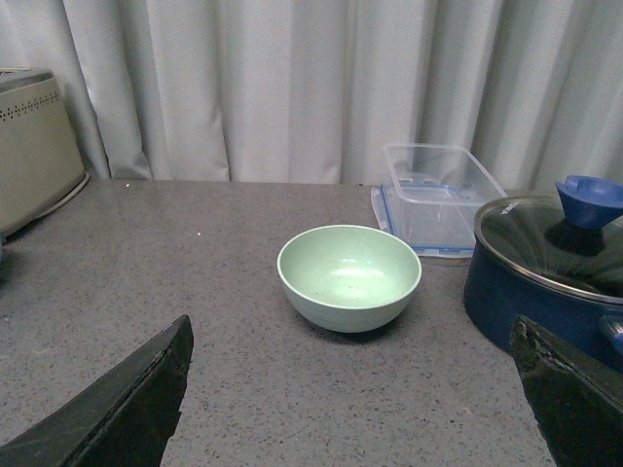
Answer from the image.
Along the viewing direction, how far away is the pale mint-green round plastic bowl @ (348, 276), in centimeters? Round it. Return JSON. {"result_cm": 43}
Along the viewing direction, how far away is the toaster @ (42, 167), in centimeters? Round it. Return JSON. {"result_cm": 58}
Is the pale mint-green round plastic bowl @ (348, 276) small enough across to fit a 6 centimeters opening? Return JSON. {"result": false}
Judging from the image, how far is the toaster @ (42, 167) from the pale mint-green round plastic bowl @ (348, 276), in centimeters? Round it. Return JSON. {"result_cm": 49}
